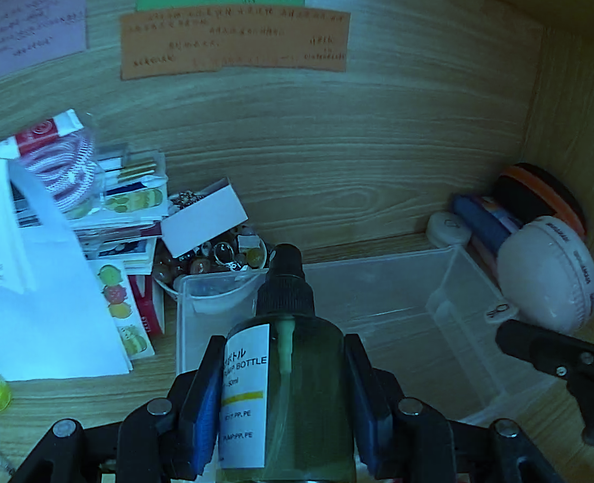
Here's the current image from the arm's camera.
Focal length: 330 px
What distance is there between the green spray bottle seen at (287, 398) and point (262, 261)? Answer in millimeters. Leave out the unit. 217
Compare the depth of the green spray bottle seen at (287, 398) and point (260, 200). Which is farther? point (260, 200)
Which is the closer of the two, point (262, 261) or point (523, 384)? point (523, 384)
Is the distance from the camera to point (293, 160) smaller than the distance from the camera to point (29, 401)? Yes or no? No.
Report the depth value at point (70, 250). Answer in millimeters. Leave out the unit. 169
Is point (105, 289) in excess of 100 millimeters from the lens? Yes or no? Yes.
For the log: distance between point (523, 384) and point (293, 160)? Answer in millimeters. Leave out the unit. 299
